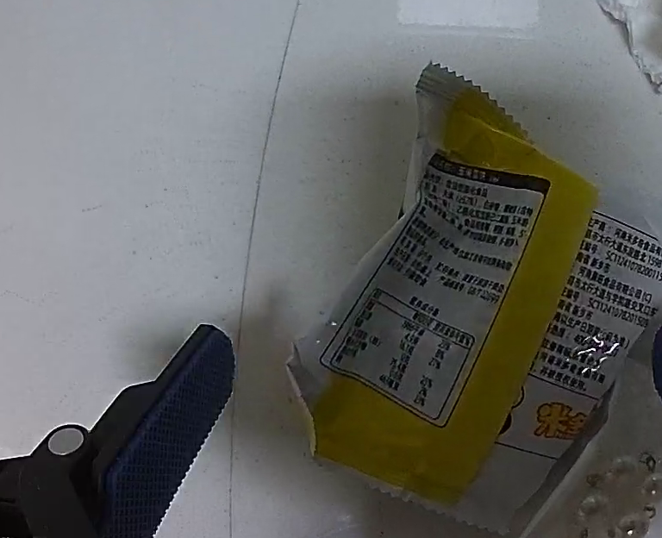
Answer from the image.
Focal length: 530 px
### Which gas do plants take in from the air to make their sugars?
Plants take in carbon dioxide to make their sugars.

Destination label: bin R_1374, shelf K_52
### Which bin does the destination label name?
The label names bin R_1374.

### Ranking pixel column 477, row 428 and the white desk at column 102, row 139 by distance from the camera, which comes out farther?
the white desk at column 102, row 139

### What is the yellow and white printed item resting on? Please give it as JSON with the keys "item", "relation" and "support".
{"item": "yellow and white printed item", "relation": "on", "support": "pale flat surface"}

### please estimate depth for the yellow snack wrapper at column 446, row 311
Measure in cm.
12.5 centimetres

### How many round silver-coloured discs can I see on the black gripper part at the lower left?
There is one round silver-coloured disc on it.

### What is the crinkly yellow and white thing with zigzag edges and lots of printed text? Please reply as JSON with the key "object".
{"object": "snack wrapper"}

